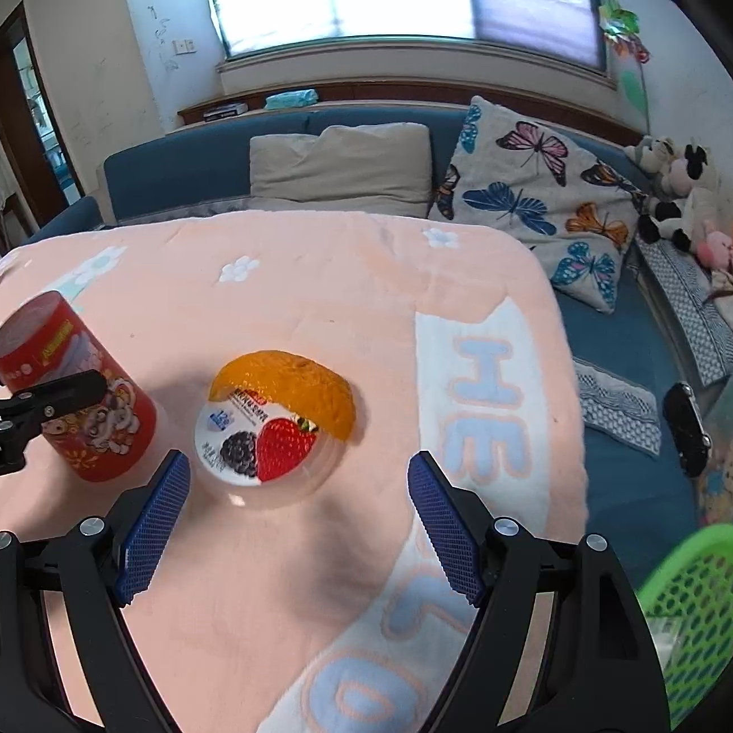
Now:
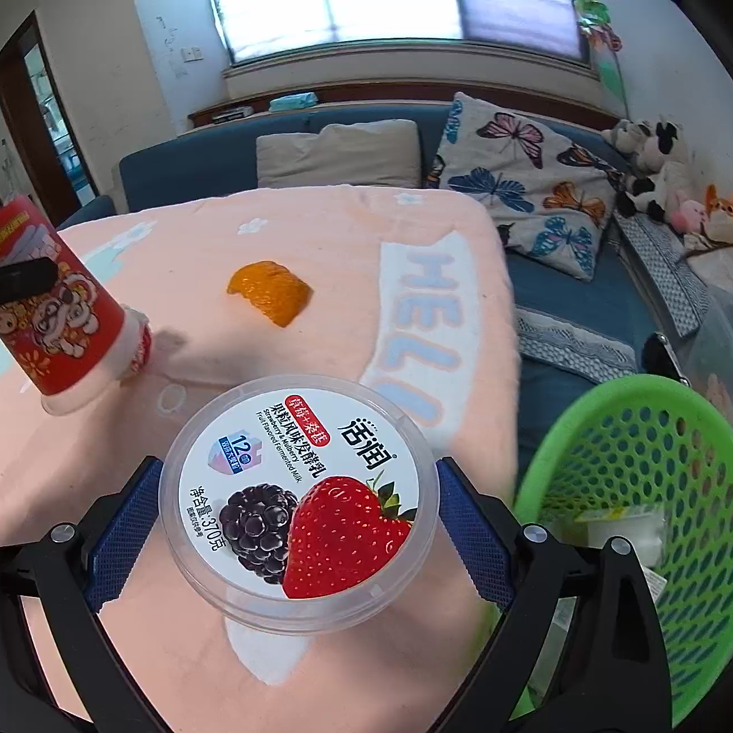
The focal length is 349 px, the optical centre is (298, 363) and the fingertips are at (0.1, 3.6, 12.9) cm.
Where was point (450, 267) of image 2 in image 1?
[509, 363]
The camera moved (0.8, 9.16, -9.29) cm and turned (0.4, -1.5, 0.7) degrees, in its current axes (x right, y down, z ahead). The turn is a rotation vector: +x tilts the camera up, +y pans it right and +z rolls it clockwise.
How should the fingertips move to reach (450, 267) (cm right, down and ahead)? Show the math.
Same point in image 1: (509, 363)
Lens distortion: too large to triangulate
Depth ~ 30.1 cm
Right of the camera ~ 14.5 cm
Down from the camera ~ -9.2 cm
From the fingertips = (right, down, depth) - fingertips = (14.5, -9.2, 30.1) - (0.1, 3.6, 12.9) = (14.4, -12.8, 17.2) cm
Between the fingers? no
